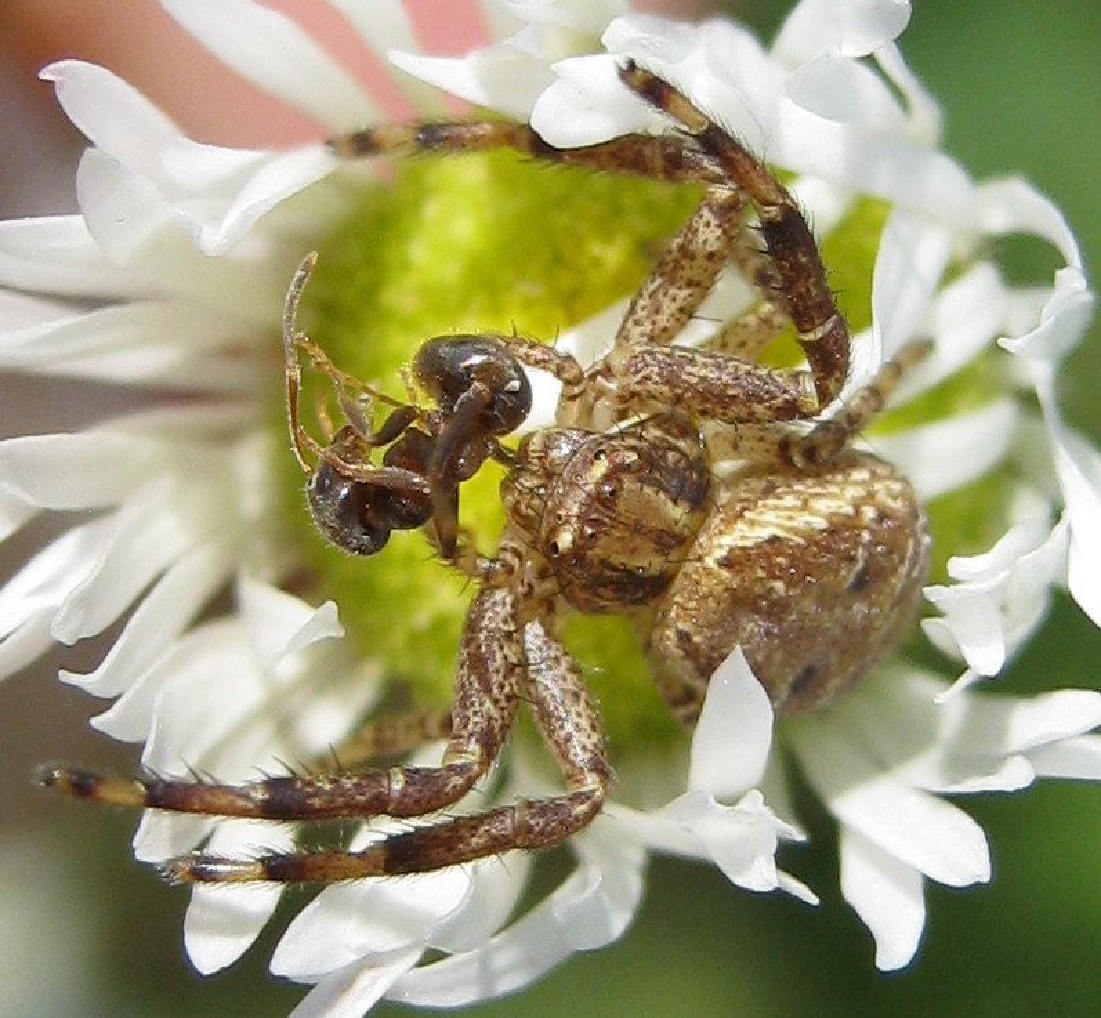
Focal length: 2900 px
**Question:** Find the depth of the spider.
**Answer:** 42 mm.

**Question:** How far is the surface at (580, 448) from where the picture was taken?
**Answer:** 42 mm.

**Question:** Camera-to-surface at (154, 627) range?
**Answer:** 41 mm.

